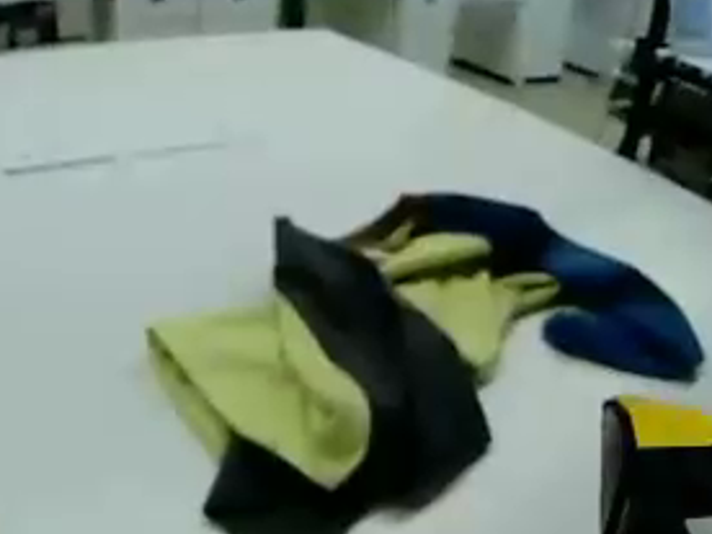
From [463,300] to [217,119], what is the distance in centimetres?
44.0

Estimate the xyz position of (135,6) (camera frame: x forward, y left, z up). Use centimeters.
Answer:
(204.0, 95.0, 111.6)

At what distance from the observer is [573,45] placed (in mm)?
4361

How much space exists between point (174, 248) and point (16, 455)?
0.704ft

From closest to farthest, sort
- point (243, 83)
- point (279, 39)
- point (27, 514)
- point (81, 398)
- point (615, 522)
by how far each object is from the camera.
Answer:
point (615, 522) < point (27, 514) < point (81, 398) < point (243, 83) < point (279, 39)

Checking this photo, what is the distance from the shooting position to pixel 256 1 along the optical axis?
228.5 centimetres

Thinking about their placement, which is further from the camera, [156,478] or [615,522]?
[156,478]

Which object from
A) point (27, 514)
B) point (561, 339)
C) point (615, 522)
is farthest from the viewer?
point (561, 339)

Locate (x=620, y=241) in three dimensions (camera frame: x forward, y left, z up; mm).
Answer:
(497, -262, 17)

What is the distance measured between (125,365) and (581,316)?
1.024 ft

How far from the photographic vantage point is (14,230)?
39.4 cm

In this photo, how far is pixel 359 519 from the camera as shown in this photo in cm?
24.4

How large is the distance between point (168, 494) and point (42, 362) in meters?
0.123

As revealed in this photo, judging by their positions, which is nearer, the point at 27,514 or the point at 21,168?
the point at 27,514

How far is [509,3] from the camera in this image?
143.79 inches

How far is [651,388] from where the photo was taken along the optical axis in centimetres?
32.8

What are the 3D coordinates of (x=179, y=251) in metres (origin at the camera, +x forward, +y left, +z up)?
(0.410, 0.136, 0.010)

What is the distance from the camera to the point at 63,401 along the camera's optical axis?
0.894 feet

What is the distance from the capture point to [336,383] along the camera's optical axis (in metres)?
0.269

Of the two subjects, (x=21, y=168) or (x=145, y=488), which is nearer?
(x=145, y=488)

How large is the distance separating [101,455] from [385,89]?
747mm

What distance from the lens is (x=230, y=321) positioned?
0.323 metres

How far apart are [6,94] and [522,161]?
759 mm
